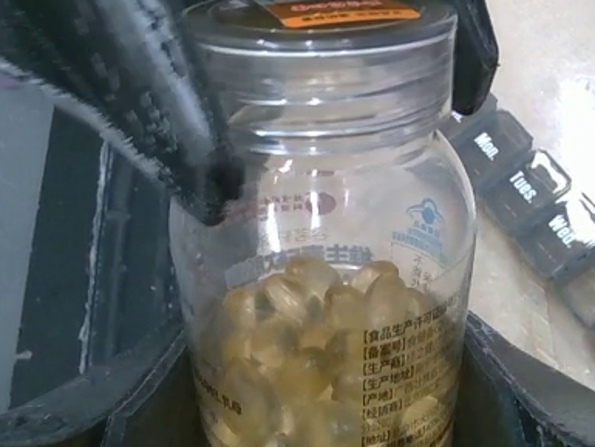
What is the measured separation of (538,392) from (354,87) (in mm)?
51

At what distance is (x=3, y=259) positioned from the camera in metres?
0.403

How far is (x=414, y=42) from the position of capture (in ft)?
0.242

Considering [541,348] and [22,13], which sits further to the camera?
[541,348]

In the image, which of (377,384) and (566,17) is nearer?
(377,384)

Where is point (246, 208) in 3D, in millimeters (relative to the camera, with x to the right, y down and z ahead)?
(-7, -2, 86)

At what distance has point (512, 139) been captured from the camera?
0.973 ft

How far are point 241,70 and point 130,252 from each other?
316 millimetres

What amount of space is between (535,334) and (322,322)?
0.750 ft

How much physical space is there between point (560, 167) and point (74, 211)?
29.0cm

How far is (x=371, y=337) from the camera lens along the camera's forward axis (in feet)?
0.290

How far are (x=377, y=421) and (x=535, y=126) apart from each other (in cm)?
26.4

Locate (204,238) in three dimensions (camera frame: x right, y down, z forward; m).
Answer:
(-0.014, 0.002, 0.092)

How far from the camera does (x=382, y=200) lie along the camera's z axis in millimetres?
84

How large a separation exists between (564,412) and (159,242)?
317 mm

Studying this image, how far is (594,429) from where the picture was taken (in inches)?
2.73

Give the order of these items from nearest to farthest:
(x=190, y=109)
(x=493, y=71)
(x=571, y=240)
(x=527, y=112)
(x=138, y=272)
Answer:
(x=190, y=109)
(x=493, y=71)
(x=571, y=240)
(x=527, y=112)
(x=138, y=272)

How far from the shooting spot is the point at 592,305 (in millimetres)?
265

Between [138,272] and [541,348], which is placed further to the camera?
[138,272]

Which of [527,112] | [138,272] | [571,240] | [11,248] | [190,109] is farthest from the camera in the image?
[11,248]

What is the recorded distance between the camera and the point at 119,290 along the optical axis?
36.8 cm

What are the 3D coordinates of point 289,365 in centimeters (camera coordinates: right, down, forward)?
(-0.1, 2.1, 9.1)

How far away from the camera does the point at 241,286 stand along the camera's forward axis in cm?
9.0
